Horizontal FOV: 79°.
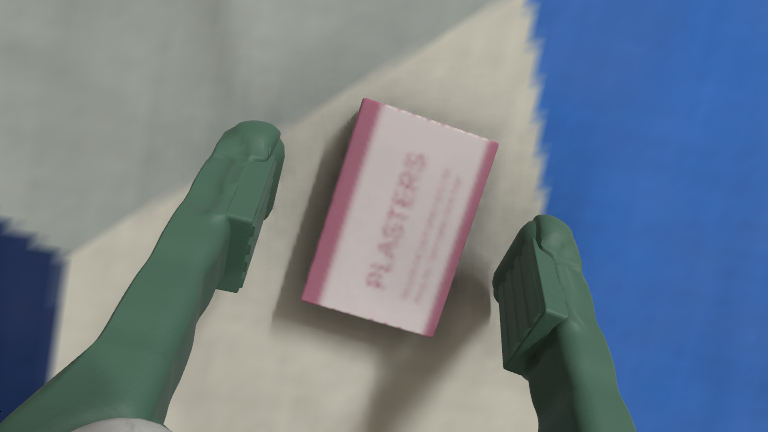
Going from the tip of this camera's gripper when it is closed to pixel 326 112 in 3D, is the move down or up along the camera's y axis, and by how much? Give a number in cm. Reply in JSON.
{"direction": "up", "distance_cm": 3.3}

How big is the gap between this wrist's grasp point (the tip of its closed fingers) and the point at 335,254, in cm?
2.1

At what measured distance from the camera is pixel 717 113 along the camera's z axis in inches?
6.44

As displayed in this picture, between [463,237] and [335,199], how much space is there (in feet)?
0.13

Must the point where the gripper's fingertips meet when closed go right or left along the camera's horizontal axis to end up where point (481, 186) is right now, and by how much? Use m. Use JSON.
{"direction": "right", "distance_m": 0.025}

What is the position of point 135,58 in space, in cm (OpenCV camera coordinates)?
(-7.7, -4.9, 14.5)

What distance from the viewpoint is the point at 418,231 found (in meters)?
0.14

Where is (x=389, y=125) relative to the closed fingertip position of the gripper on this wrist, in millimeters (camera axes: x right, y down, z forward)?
(-2, -26, -2)

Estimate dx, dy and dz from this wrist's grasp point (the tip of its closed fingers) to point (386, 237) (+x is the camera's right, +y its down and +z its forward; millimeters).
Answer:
(-3, 6, 1)

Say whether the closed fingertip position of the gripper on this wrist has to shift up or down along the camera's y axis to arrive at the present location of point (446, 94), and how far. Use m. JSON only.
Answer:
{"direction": "up", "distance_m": 0.040}

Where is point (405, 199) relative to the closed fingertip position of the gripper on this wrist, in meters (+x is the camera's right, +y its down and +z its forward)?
(0.003, -0.005, 0.000)

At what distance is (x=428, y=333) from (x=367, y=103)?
0.07 m

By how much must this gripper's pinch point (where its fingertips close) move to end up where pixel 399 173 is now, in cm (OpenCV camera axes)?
(0.1, -1.2, -0.1)

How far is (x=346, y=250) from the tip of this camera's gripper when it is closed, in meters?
0.02

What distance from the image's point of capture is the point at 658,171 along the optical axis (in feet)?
0.54

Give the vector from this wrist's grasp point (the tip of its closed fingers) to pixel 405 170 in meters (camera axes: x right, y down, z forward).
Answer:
(0.003, -0.013, -0.001)

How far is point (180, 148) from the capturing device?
5.89 inches

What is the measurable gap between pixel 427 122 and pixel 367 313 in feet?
0.19

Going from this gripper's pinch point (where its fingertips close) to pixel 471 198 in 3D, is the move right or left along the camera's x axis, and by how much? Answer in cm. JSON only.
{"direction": "right", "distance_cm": 2.2}

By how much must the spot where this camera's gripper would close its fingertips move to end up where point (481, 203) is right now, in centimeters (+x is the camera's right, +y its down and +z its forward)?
(2.9, -0.4, 2.2)
